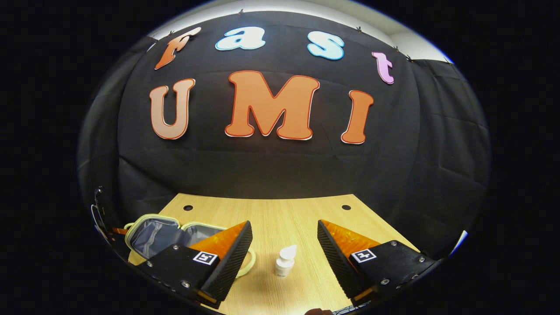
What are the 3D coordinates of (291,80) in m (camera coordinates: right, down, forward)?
(0.040, -0.360, 0.471)

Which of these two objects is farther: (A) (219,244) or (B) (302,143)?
(B) (302,143)

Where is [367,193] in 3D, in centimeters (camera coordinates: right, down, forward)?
(60.6, 25.6, 83.6)

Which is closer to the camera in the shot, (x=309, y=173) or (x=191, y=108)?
(x=191, y=108)

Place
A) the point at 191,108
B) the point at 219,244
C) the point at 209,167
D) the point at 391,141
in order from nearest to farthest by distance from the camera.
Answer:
the point at 219,244 → the point at 191,108 → the point at 209,167 → the point at 391,141

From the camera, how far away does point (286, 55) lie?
421 millimetres

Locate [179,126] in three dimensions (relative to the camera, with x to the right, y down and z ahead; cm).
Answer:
(-43.8, -17.0, 47.5)

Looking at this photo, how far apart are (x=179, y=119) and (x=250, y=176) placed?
445 mm

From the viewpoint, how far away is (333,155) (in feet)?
2.148

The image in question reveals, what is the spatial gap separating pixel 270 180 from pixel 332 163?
322mm

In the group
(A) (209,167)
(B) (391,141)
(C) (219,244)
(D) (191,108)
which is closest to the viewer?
(C) (219,244)

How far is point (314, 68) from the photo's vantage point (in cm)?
45.9

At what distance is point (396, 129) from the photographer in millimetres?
646

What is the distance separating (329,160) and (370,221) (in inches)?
16.54

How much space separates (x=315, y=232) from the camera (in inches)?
19.45

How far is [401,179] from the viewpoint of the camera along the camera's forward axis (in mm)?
656

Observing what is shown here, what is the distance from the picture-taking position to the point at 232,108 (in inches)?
19.31

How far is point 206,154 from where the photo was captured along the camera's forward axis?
1.833 feet

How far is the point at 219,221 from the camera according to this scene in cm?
52.1

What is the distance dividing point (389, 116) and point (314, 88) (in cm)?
50.8

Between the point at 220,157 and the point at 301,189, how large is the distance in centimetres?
43.6

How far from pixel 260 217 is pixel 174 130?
0.587m

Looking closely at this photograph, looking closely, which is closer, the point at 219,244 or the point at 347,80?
the point at 219,244
